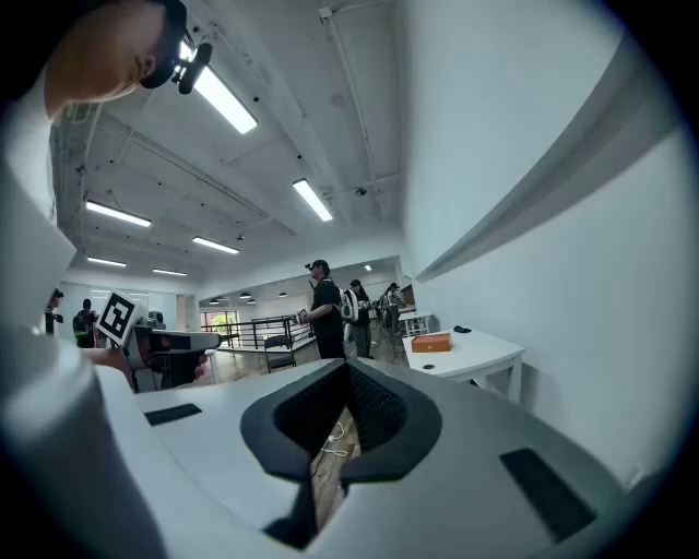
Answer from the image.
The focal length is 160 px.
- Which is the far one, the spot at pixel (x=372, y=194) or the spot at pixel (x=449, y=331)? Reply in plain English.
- Of the pair the spot at pixel (x=372, y=194) and the spot at pixel (x=449, y=331), the one farther out is the spot at pixel (x=372, y=194).
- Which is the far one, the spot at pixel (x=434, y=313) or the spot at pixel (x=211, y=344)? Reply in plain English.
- Of the pair the spot at pixel (x=434, y=313) and the spot at pixel (x=211, y=344), the one farther out is the spot at pixel (x=434, y=313).
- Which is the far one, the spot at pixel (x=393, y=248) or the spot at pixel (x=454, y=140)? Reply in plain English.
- Of the pair the spot at pixel (x=393, y=248) and the spot at pixel (x=454, y=140), the one farther out is the spot at pixel (x=393, y=248).
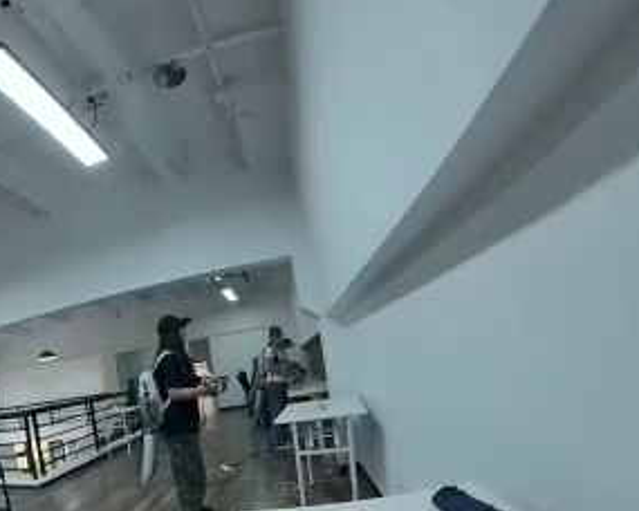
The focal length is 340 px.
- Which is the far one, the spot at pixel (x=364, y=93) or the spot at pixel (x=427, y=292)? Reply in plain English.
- Of the pair the spot at pixel (x=364, y=93) and the spot at pixel (x=427, y=292), the one farther out is the spot at pixel (x=427, y=292).
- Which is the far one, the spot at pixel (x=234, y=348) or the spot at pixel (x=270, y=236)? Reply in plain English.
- Of the pair the spot at pixel (x=234, y=348) and the spot at pixel (x=270, y=236), the one farther out is the spot at pixel (x=234, y=348).
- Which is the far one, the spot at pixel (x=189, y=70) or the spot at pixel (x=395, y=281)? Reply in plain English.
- Of the pair the spot at pixel (x=189, y=70) and the spot at pixel (x=395, y=281), the one farther out is the spot at pixel (x=189, y=70).
